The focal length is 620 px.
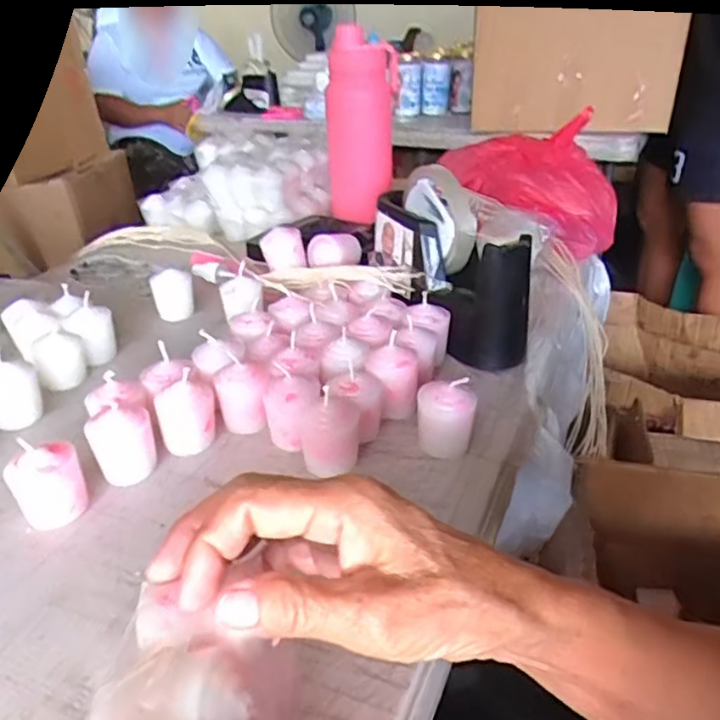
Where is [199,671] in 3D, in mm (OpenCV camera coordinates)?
(-52, 102, 203)

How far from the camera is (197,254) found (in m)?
0.72

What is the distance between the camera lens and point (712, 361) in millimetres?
1339

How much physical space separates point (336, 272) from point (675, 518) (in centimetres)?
46.1

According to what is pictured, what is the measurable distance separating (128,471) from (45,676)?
0.435 ft

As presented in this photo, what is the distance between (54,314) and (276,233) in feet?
0.68

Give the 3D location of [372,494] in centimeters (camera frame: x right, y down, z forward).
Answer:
(0.4, 4.9, 22.7)

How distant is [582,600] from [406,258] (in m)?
0.37

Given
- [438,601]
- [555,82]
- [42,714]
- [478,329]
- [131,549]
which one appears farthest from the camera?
[555,82]

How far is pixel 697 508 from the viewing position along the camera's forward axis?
668 millimetres

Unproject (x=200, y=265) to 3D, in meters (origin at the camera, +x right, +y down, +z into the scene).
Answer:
(-0.175, -0.104, 0.685)

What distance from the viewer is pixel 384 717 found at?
0.866 ft

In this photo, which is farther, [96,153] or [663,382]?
[96,153]

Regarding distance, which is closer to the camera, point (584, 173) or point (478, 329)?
point (478, 329)

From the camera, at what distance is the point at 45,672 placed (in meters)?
0.29

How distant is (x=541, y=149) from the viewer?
2.378 feet

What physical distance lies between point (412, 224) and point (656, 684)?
38.0cm

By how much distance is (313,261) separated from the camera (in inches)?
23.30

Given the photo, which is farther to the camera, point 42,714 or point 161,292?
point 161,292

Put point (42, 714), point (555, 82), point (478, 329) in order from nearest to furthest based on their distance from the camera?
1. point (42, 714)
2. point (478, 329)
3. point (555, 82)

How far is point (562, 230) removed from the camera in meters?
0.68

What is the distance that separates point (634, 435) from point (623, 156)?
615 millimetres

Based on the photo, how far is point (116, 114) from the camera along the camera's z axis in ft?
7.63
